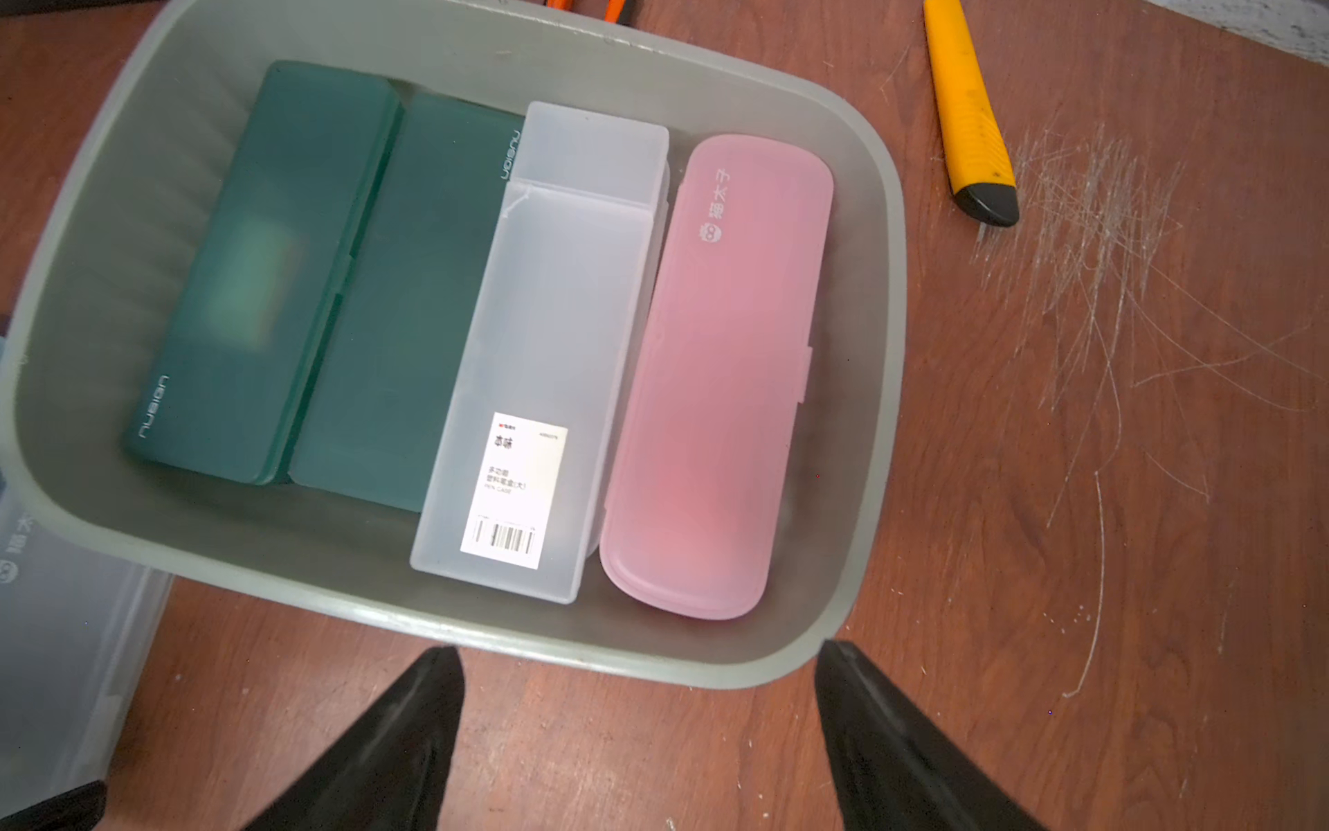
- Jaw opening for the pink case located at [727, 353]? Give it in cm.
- around 7.7 cm
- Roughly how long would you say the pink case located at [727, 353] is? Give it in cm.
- around 21.5 cm
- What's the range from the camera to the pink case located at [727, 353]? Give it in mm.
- around 219 mm
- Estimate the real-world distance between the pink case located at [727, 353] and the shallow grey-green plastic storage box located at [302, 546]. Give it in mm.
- around 202 mm
